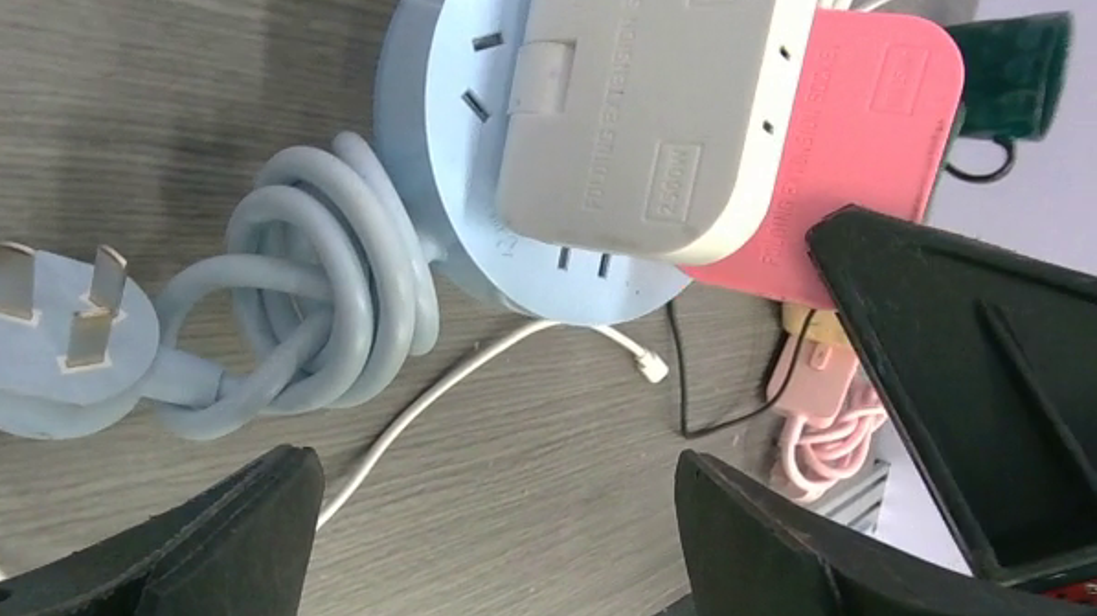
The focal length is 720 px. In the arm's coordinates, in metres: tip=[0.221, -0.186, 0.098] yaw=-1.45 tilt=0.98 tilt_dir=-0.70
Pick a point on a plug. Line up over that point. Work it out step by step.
Plug: at (50, 331)
Going straight down, the gripper lands at: (273, 386)
Error right in the image ~ -0.065 m
Error up in the image ~ 0.032 m
Image right, in the arm's axes = (cos(yaw), sin(yaw)) = (cos(-1.45), sin(-1.45)) = (0.121, -0.993)
Image up, in the arm's axes = (-sin(yaw), cos(yaw)) = (0.993, 0.121)
Move = error right * image right + error up * image up = -0.065 * (0.121, -0.993) + 0.032 * (0.993, 0.121) = (0.024, 0.068) m
Goal = tip + move = (0.221, -0.186) + (0.024, 0.068) = (0.245, -0.118) m
Length of the move = sqrt(0.024**2 + 0.068**2) = 0.072 m
Lined up before moving (within 0.02 m)? 0.072 >= 0.02, so no
